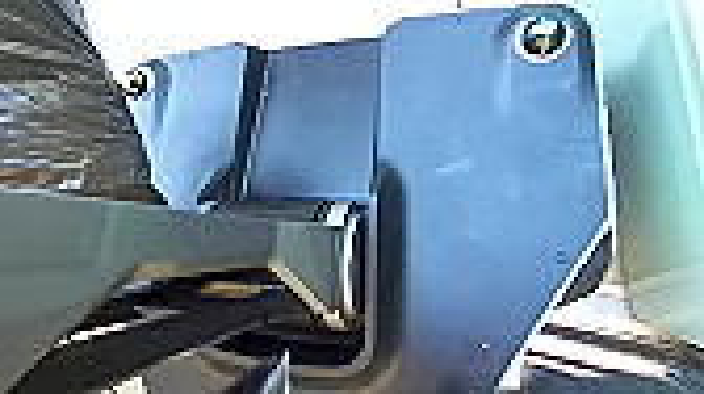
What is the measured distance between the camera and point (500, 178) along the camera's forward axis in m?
0.394

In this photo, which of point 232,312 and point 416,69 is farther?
point 416,69

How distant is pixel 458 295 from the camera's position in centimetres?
37.8

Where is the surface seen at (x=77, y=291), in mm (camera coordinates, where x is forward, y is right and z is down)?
(131, -95, 33)

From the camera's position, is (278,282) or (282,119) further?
(282,119)

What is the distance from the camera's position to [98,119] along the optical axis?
0.285m

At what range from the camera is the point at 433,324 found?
14.86 inches

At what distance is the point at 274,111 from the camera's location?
552 millimetres

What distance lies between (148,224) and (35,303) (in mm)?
50

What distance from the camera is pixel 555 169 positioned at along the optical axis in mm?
381

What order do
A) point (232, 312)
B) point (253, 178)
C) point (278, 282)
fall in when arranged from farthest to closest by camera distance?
point (253, 178)
point (278, 282)
point (232, 312)

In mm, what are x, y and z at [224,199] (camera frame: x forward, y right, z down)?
(502, -168, 3)

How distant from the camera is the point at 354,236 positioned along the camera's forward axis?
1.152 ft

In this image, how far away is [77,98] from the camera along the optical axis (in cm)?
27.5

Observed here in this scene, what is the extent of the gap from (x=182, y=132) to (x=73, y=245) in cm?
45.2

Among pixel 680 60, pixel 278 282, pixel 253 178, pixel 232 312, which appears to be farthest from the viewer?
pixel 253 178

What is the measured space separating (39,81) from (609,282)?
72.7 centimetres

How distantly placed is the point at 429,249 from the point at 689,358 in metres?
0.444

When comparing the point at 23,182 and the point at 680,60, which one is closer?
the point at 23,182

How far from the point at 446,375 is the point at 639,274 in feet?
1.156

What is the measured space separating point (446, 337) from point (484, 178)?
0.167 meters

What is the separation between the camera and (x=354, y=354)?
0.393 m

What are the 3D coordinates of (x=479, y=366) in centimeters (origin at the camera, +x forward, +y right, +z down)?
(36.2, 12.3, 16.3)
